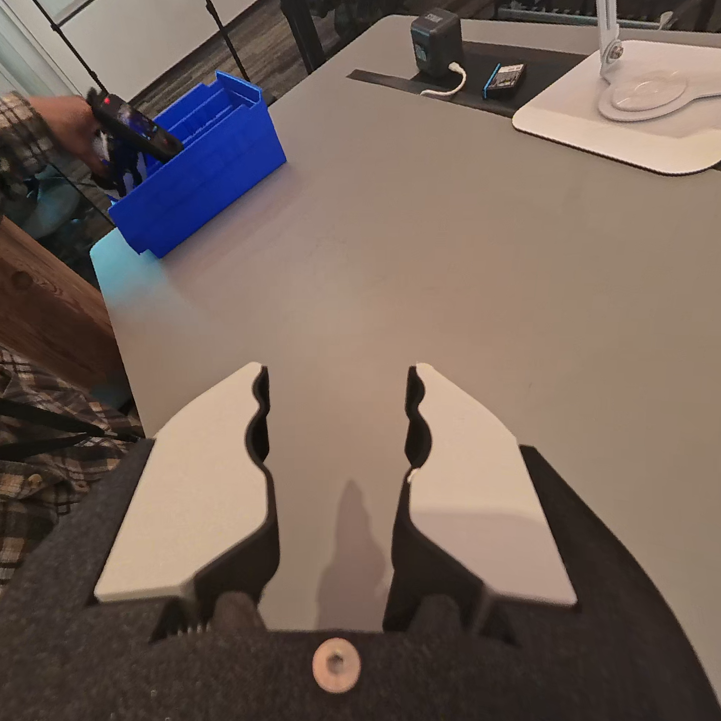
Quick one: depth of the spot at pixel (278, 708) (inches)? Roughly 1.6 in
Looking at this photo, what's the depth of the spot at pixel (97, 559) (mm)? Roughly 60 mm
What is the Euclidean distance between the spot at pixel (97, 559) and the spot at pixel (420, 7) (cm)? Roughly 369.4 cm
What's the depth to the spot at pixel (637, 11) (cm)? Roughly 191.6 cm
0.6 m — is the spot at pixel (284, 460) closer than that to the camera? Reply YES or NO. YES
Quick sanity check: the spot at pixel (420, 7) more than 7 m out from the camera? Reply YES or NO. NO
